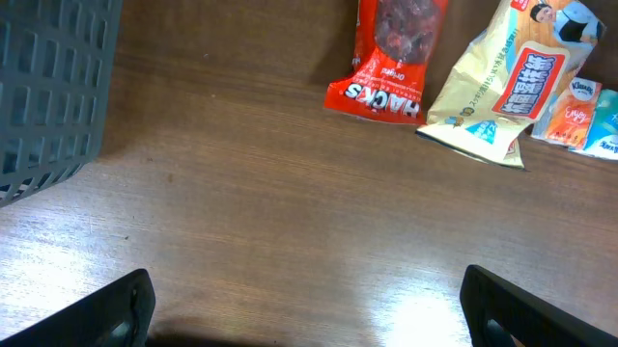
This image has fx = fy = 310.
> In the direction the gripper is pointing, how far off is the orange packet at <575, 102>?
28.5 centimetres
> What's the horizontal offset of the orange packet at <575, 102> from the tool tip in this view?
30.4 centimetres right
